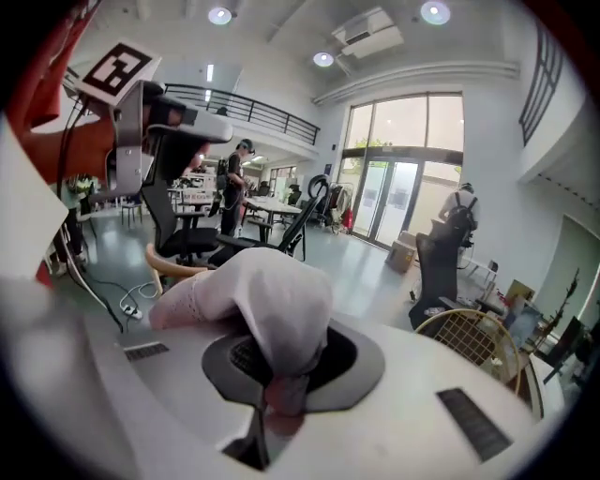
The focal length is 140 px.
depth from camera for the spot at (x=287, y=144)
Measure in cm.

Estimated at 447.4 cm.

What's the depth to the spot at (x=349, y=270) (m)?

Depth: 2.285 m.

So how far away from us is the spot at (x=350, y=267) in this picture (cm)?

Depth: 238.6 cm.

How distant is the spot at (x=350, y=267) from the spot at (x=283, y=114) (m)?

5.444 m

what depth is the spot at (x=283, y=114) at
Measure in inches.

Roughly 161.9 in from the viewpoint.

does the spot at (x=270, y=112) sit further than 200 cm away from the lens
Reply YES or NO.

YES

